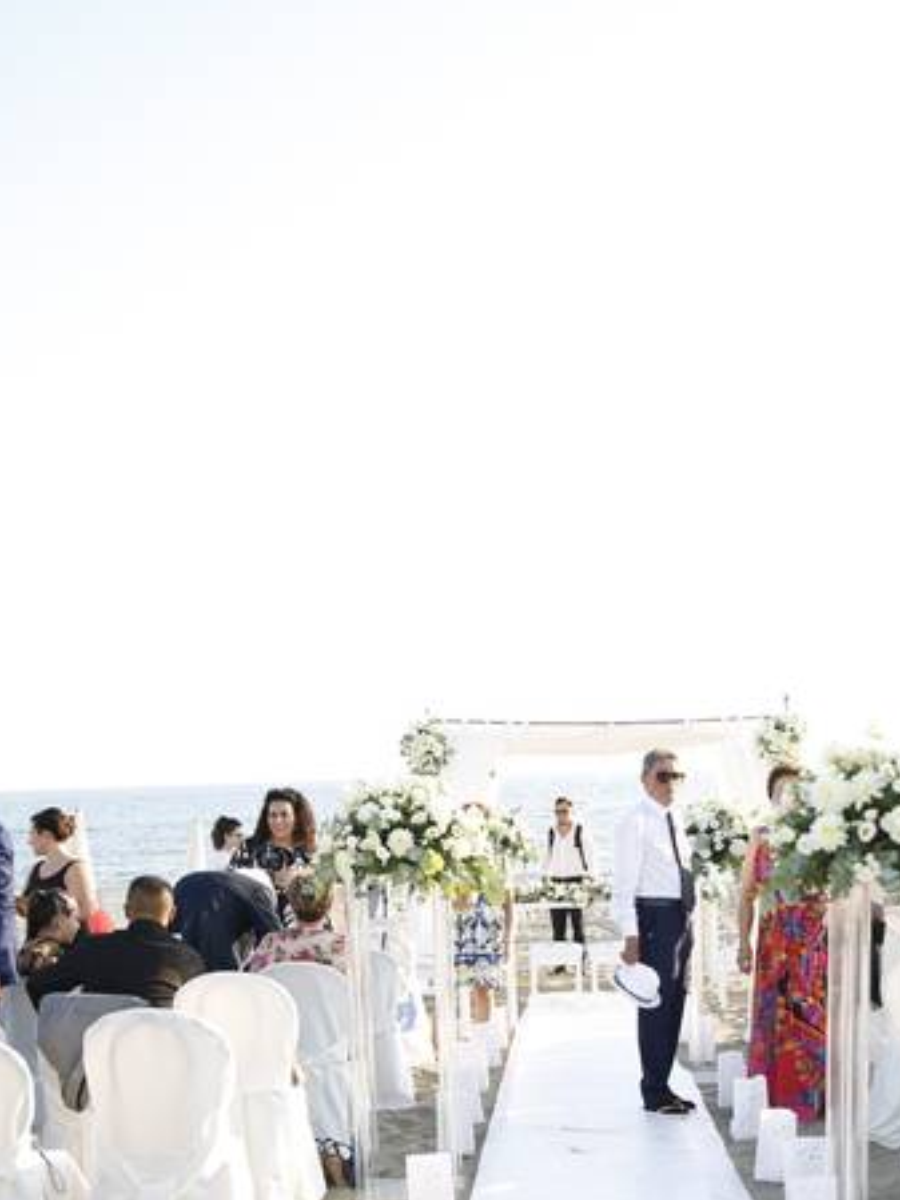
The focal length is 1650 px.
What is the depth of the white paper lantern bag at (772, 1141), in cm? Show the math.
Opposite edges: (780, 1108), (769, 1184)
Physical size ~ 34.0 cm
Size in pixels = sqrt((780 - 769)**2 + (1184 - 1108)**2) = 77 px
Distance = focal length * physical size / size in pixels = 1650 * 34.0 / 77 = 728.6 cm
